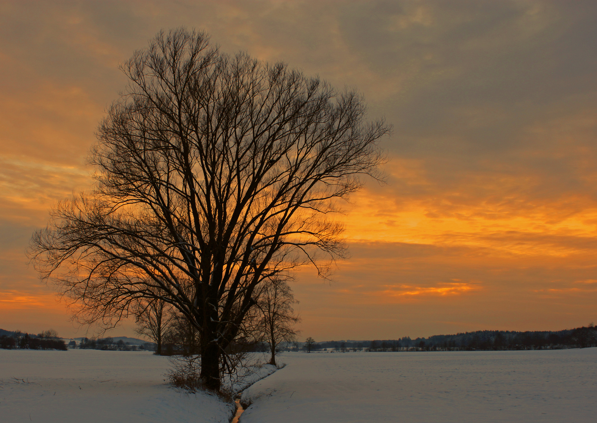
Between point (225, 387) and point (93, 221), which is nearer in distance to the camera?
point (93, 221)

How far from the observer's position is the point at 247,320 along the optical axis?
18875 mm

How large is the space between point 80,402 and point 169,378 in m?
6.64

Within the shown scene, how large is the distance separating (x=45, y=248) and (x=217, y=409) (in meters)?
9.16

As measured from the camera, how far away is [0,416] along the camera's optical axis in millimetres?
9562

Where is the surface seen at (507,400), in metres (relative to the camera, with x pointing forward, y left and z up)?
(18.28, -9.84, -8.93)

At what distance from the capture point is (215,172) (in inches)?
698

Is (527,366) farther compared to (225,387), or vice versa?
(527,366)

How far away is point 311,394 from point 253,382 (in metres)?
12.1

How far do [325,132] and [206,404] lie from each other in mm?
12866

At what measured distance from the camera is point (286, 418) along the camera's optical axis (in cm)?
1457

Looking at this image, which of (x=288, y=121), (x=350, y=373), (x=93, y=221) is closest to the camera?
(x=93, y=221)

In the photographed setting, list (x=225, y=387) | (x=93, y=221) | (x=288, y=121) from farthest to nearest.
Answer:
(x=225, y=387), (x=288, y=121), (x=93, y=221)

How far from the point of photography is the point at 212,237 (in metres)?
16.8

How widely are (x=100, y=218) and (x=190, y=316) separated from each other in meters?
5.49

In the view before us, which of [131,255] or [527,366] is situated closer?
[131,255]

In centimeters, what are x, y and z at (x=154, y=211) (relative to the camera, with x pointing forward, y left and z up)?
(1677, 622, 1)

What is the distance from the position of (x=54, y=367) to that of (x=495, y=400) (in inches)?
1383

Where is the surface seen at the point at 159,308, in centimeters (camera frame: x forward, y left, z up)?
(4734, 1693, -1188)

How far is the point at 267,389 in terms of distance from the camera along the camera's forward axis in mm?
23719

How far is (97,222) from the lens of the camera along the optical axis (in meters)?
15.3

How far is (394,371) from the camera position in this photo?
1647 inches

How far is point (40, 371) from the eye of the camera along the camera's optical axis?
2833 cm
